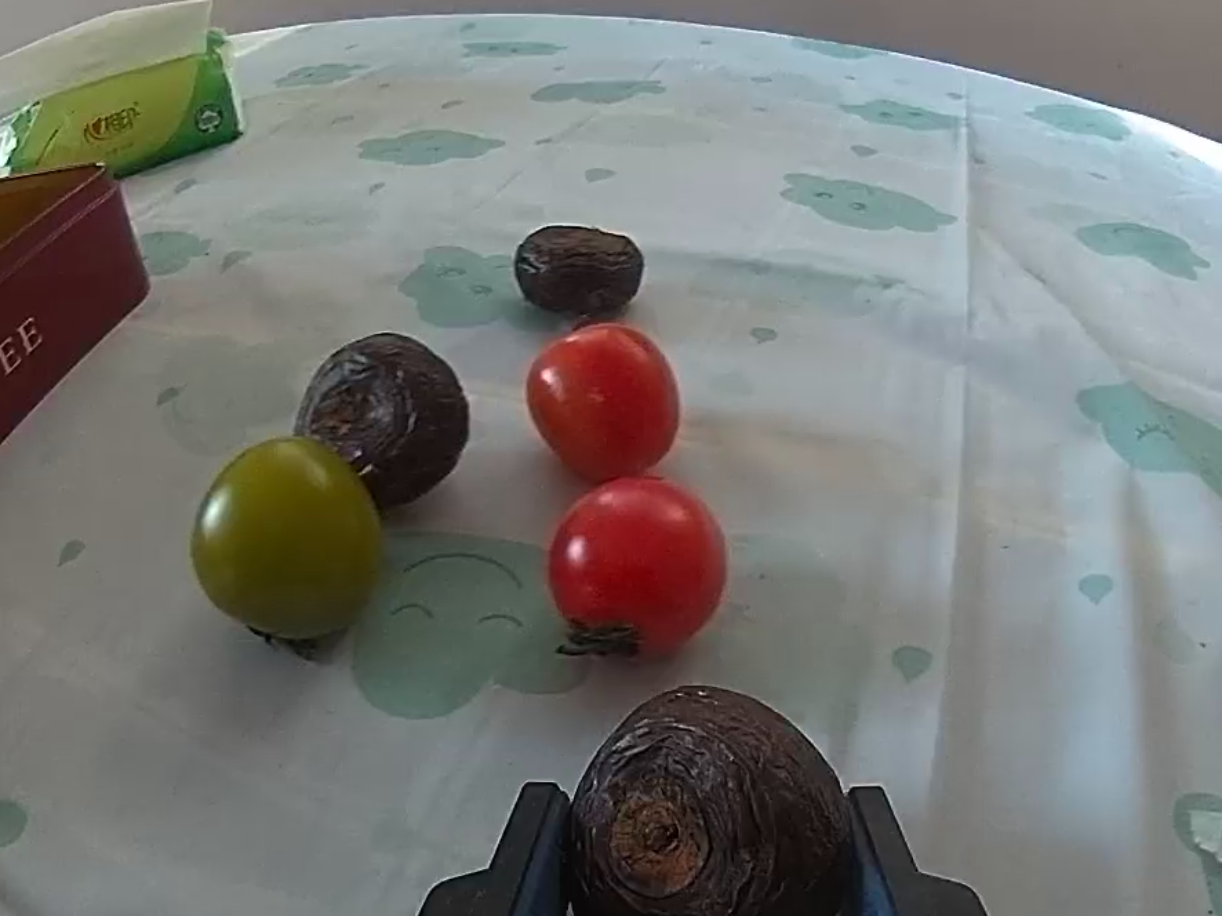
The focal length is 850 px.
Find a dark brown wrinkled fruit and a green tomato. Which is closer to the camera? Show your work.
Dark brown wrinkled fruit: at (706, 850), depth ≈ 10.0 cm
Green tomato: at (286, 537), depth ≈ 13.1 cm
Comparison: 10.0 < 13.1
Closer to the camera: dark brown wrinkled fruit
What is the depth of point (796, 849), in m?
0.099
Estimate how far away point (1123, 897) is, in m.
0.125
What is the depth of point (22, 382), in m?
0.196
